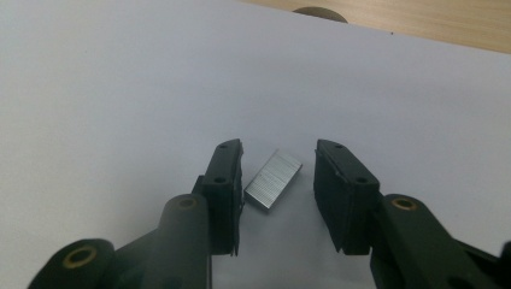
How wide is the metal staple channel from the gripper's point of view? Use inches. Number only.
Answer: 0.5
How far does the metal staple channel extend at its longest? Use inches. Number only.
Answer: 1.0
